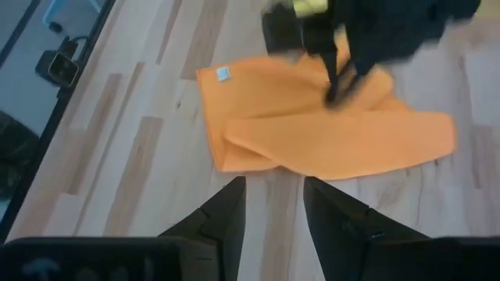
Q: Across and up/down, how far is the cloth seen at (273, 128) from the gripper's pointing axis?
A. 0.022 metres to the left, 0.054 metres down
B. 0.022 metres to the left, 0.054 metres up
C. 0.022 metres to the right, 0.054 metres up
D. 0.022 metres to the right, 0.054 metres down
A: D
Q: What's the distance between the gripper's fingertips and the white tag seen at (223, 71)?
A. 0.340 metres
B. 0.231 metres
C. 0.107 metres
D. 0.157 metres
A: A
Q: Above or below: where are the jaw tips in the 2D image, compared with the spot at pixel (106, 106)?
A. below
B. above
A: A
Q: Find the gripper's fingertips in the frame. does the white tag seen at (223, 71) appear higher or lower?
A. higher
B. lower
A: A
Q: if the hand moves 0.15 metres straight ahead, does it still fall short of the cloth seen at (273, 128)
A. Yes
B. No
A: A
